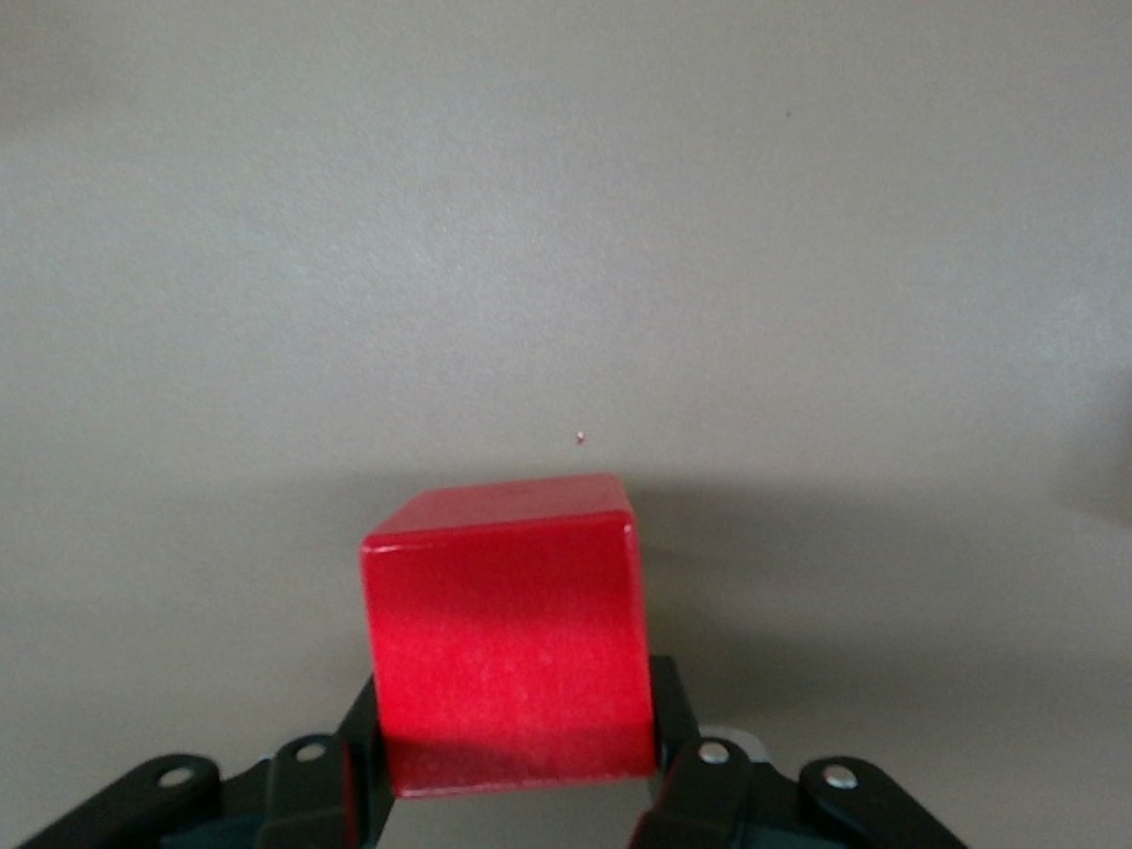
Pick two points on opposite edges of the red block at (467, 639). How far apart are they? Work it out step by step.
Actual size ≈ 4.9 cm
Opposite edges: (373, 649), (642, 622)
Size in the image = √((642 - 373)² + (649 - 622)²) = 270 px
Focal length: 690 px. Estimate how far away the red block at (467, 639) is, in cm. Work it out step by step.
Depth = focal length · actual size / size in the image = 690 · 4.9 / 270 = 12.5 cm
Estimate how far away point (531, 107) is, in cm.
22.6
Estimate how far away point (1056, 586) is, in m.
0.24
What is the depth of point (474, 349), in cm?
23.1
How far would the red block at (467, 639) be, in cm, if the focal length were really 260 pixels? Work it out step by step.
Depth = focal length · actual size / size in the image = 260 · 4.9 / 270 = 4.7 cm
